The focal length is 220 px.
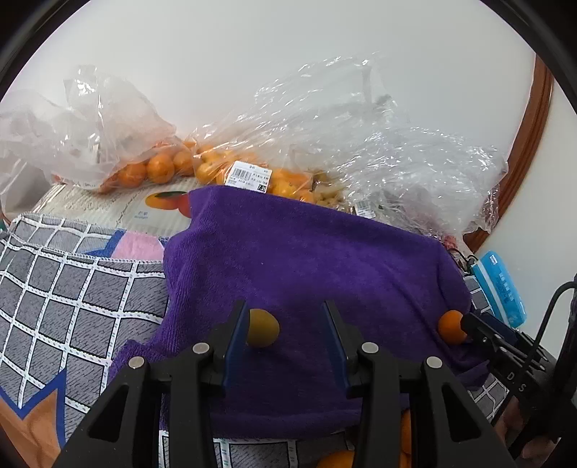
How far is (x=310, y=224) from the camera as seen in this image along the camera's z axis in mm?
241

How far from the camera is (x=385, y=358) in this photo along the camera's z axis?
2.71 inches

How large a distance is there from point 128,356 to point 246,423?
6.3 centimetres

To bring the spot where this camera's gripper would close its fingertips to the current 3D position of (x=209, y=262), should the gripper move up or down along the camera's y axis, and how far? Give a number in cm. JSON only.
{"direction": "up", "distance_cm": 2.6}

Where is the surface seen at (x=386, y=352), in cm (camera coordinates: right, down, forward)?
(3.9, 3.9, 7.2)

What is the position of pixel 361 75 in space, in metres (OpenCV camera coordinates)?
(0.089, -0.205, 0.187)

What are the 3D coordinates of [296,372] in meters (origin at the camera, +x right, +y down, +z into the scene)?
(0.008, 0.085, 0.138)

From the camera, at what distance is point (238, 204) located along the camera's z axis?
214 mm

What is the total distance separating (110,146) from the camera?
139mm

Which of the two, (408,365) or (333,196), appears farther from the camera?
(333,196)

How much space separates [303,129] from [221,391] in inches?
11.37

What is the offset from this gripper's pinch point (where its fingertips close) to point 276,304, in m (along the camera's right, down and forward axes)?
(-0.006, 0.008, 0.044)

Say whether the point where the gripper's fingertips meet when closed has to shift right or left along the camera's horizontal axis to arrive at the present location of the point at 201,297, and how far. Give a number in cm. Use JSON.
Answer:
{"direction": "left", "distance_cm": 5.4}

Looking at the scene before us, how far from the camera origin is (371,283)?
0.225 meters

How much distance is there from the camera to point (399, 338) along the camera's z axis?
181 millimetres

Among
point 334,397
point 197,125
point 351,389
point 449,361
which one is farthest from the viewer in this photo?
point 197,125

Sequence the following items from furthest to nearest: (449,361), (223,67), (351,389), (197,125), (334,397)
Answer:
(197,125)
(223,67)
(449,361)
(334,397)
(351,389)

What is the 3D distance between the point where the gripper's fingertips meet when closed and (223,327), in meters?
0.049

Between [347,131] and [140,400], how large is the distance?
33.7cm

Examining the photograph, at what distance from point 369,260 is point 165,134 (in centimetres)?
29.7

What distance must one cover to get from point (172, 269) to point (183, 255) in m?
0.013

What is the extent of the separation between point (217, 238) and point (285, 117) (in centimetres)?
18.3

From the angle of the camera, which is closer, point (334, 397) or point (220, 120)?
point (334, 397)

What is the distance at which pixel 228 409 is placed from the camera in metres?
0.104

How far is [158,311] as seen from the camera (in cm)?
13.7

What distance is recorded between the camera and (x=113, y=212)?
190 mm

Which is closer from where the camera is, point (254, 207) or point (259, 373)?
point (259, 373)
